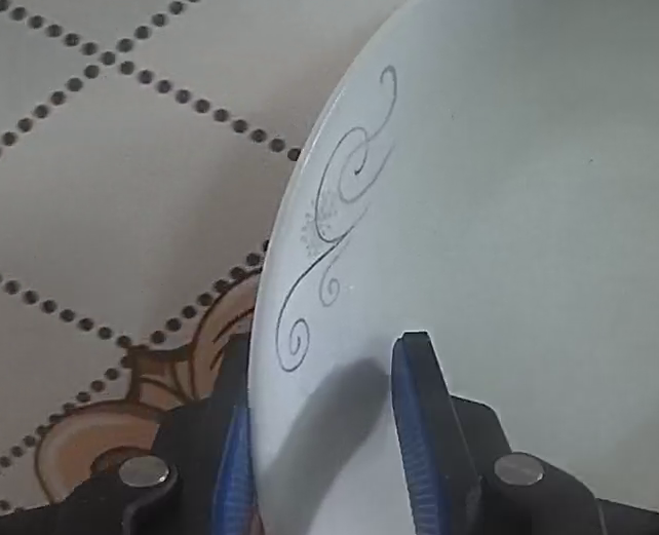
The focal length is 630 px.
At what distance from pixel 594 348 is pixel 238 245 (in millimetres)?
92

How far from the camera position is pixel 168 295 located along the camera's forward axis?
0.459ft

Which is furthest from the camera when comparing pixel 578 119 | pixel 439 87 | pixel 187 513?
pixel 578 119

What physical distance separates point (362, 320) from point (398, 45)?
0.174ft

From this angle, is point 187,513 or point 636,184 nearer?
point 187,513

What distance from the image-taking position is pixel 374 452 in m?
0.131

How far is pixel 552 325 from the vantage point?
0.480ft

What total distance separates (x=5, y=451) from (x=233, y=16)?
118 mm

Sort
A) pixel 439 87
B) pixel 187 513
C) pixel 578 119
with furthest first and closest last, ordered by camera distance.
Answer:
pixel 578 119 > pixel 439 87 > pixel 187 513

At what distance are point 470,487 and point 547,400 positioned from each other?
0.260ft

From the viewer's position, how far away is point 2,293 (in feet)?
0.425

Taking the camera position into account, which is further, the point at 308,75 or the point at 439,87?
the point at 308,75

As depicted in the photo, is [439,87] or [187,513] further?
[439,87]

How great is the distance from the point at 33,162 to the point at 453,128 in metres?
0.090

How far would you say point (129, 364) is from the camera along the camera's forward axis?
14.0cm

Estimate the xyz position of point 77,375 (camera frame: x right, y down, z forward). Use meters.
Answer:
(-0.058, 0.026, 0.138)

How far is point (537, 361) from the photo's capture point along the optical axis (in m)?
0.147

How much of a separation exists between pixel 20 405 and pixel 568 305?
5.28 inches

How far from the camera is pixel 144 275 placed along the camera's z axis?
138 millimetres

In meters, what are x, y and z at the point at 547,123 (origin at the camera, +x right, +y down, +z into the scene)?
(0.050, -0.032, 0.134)

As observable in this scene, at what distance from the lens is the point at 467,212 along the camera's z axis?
0.440 ft

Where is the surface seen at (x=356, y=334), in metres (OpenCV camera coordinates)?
(0.005, 0.013, 0.123)

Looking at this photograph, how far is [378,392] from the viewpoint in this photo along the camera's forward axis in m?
0.130
